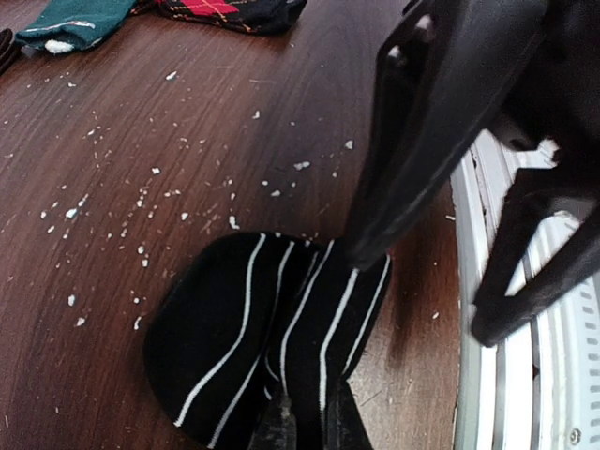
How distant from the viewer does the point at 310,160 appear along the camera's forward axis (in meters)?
0.15

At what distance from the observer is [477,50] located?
49 mm

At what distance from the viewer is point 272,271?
114 mm

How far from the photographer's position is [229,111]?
15.8 centimetres

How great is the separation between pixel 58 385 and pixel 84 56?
20.6cm

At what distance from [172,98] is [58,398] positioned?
0.511ft

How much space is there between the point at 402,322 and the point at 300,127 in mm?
111

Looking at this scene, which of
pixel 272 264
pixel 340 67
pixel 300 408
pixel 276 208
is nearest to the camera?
pixel 300 408

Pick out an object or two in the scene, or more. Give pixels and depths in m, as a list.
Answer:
- metal rail (525, 375): 0.126 m
- table (112, 113): 0.141 m

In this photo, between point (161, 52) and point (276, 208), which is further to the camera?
point (161, 52)

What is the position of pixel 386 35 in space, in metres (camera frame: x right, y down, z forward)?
(0.074, -0.189, 0.253)

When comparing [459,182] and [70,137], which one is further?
[459,182]

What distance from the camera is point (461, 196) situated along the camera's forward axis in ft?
0.58

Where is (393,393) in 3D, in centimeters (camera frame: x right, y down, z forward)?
(3.3, 6.3, 11.1)

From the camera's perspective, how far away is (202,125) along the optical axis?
15.0 centimetres

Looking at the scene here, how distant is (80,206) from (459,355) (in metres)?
0.18

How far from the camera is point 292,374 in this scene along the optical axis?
80mm

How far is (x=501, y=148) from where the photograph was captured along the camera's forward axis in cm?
21.1
